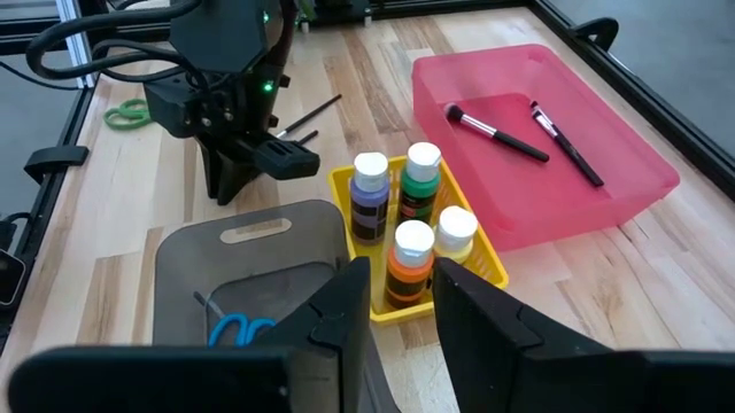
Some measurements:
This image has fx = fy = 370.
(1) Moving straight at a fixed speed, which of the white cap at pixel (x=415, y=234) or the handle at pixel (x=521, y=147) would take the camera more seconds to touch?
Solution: the handle
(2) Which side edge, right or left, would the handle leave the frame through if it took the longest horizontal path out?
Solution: left
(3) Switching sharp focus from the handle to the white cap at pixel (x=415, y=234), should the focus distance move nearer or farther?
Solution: nearer
